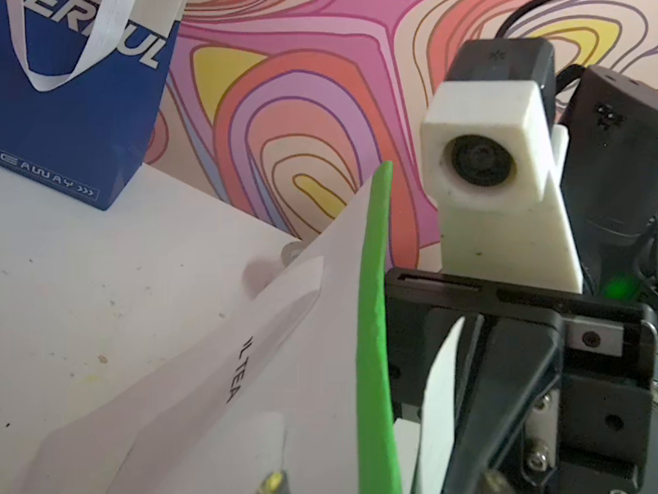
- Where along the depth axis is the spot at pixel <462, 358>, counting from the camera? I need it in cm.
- 17.6 centimetres
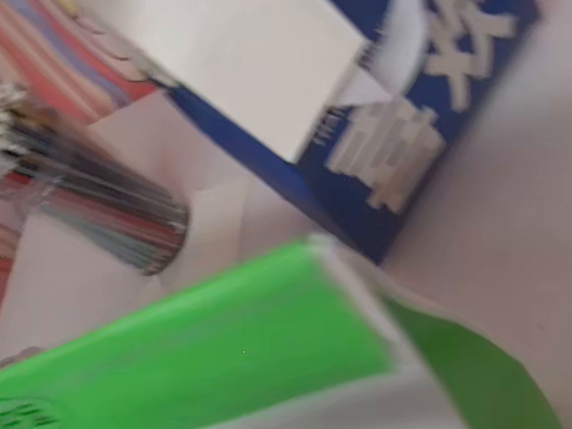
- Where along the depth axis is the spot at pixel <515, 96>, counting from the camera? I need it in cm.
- 41.0 centimetres
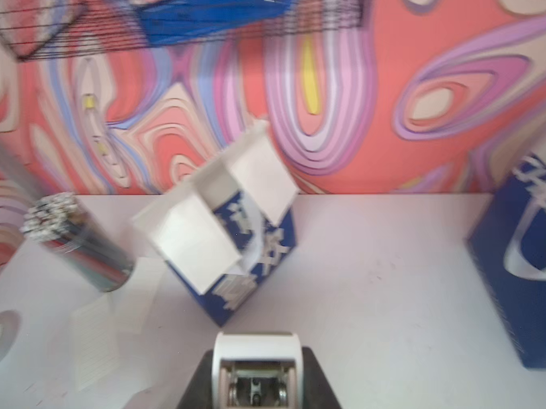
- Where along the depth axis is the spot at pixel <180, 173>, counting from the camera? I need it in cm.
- 64.3 centimetres
